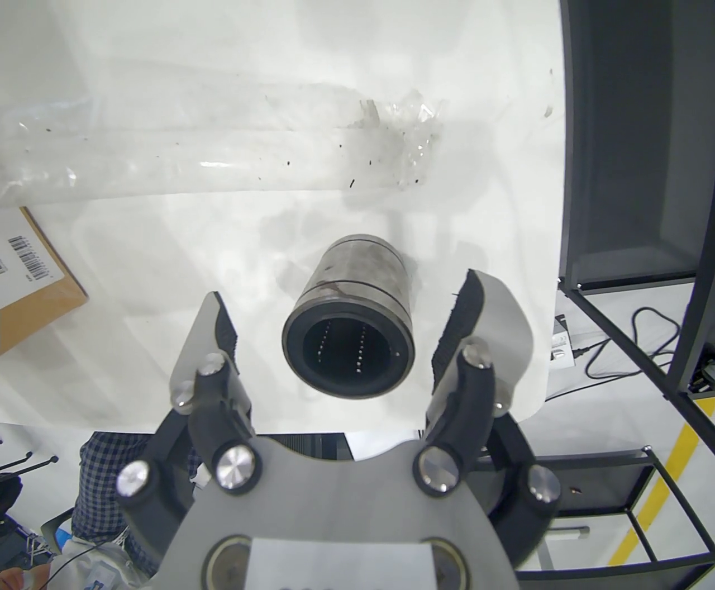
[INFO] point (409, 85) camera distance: 0.111 m
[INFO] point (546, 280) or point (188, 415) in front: point (188, 415)
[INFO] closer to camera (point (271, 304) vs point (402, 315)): point (402, 315)
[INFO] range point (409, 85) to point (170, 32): 0.116 m
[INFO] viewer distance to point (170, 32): 0.115 m
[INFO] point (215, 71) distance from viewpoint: 0.121 m
